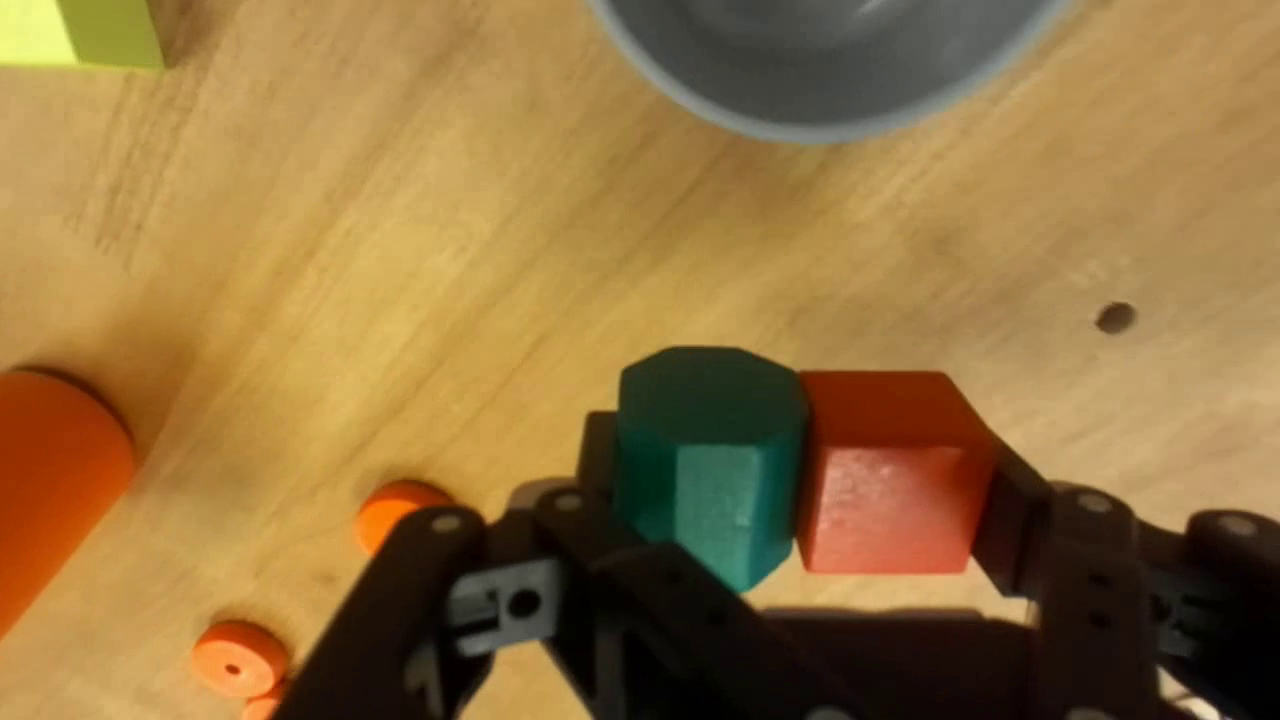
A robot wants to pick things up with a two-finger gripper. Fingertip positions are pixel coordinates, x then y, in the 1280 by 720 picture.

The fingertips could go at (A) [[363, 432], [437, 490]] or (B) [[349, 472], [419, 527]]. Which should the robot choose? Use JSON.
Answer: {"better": "B", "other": "slips"}

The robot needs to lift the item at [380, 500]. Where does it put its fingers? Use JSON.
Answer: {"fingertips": [[345, 474], [420, 526]]}

